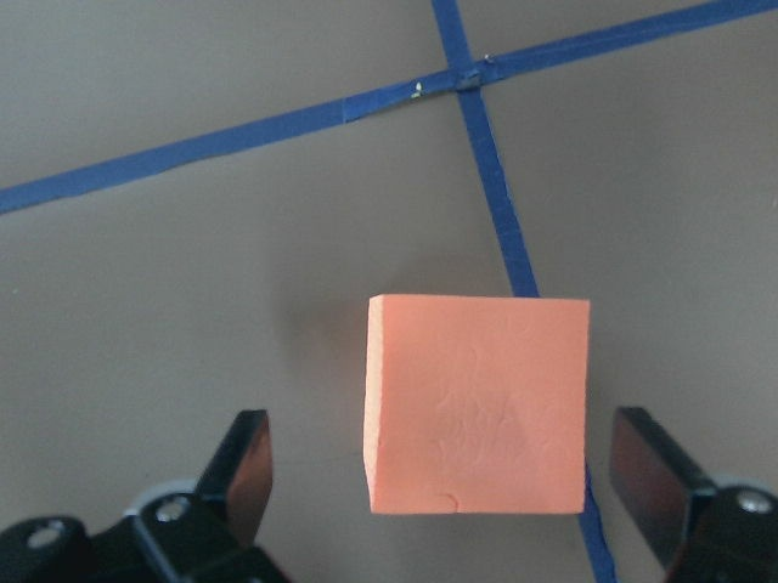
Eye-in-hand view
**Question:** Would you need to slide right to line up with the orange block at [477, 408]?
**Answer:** Yep.

